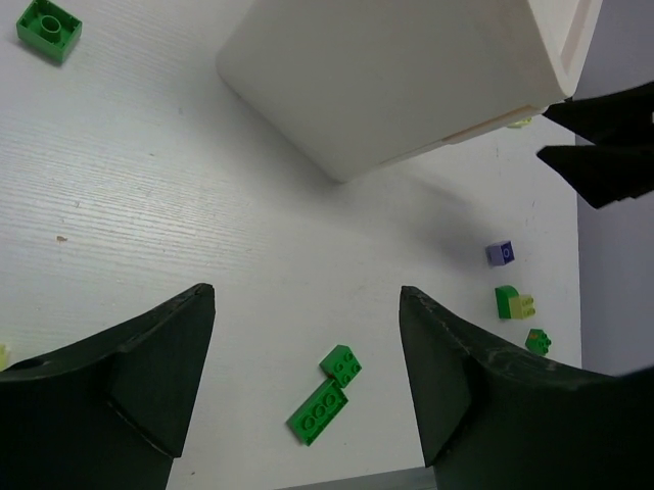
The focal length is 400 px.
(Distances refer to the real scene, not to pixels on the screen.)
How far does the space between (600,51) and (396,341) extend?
2.235 ft

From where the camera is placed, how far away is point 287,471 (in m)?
0.395

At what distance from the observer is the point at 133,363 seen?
8.6 centimetres

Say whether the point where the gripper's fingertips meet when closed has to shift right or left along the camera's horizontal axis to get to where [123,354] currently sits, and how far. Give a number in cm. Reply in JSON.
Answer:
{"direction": "left", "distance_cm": 3.5}

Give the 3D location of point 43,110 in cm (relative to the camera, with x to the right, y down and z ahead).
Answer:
(-21.6, -10.8, 31.0)

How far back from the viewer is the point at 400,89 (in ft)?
1.014

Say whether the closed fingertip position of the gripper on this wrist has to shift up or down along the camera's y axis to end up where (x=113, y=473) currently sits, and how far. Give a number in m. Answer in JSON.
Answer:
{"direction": "down", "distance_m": 0.029}

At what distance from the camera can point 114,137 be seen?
33.7 cm

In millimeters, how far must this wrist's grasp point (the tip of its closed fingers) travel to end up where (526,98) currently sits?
220

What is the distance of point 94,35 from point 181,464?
0.374m

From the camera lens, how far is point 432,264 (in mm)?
542

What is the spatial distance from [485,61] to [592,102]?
0.651ft

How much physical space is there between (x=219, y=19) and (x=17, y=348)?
1.133 feet

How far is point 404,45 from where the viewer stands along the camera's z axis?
0.912 feet

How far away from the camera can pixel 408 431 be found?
48.9cm

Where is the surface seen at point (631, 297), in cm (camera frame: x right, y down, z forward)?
(58.8, 9.2, 74.8)

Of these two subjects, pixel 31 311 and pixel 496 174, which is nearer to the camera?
pixel 31 311

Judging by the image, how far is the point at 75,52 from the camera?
0.327 m

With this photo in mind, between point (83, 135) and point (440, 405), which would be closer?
point (440, 405)

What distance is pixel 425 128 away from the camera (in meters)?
0.329

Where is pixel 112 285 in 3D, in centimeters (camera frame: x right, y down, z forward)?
(-16.8, 3.0, 32.5)

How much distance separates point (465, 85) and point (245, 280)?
0.253 m

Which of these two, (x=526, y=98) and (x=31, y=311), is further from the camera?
(x=31, y=311)

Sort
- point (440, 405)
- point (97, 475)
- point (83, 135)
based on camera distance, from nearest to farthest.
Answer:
1. point (97, 475)
2. point (440, 405)
3. point (83, 135)

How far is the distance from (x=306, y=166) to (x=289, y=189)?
0.035 metres

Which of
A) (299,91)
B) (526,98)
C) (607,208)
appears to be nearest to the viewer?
(526,98)

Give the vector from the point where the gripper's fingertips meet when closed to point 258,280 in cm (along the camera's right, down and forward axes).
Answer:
(-5.5, 1.4, 24.9)
